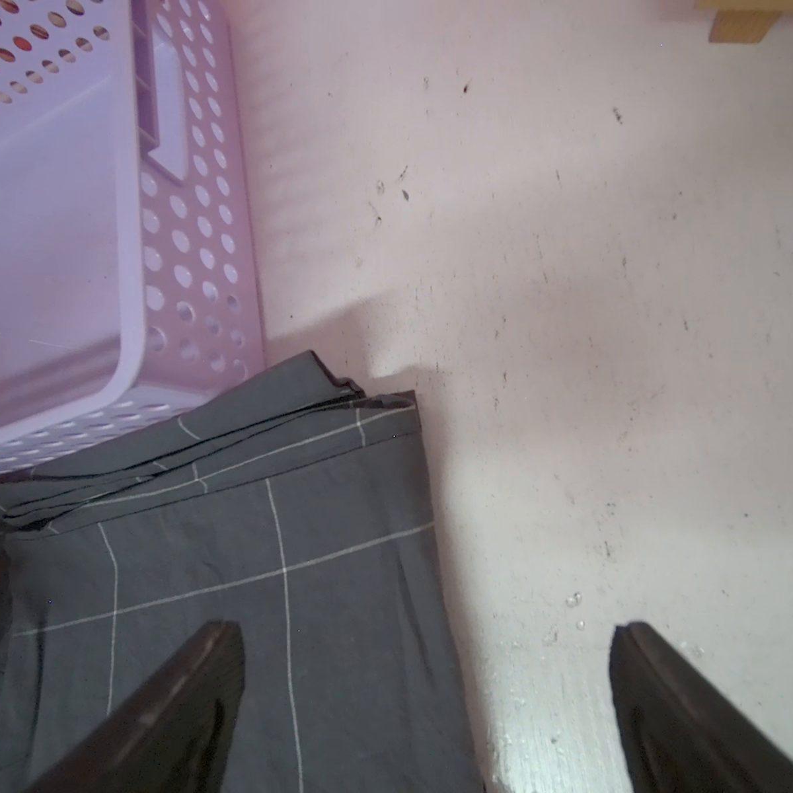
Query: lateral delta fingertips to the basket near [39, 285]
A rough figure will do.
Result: Around 10 in left.
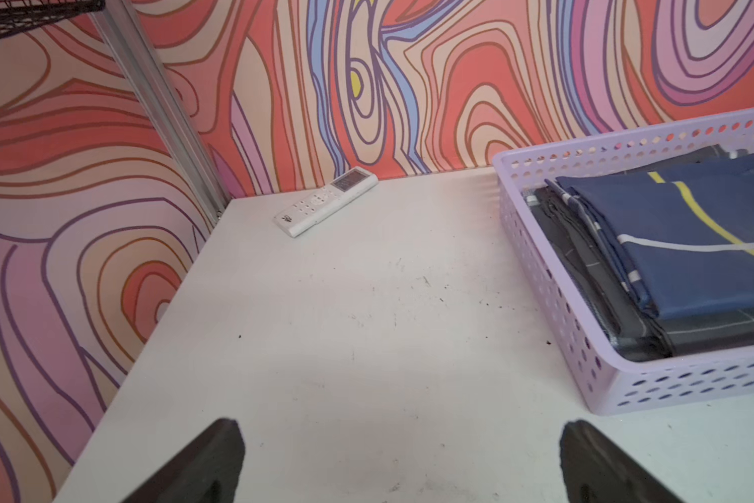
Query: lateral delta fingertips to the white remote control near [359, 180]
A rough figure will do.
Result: Around 2 in left.
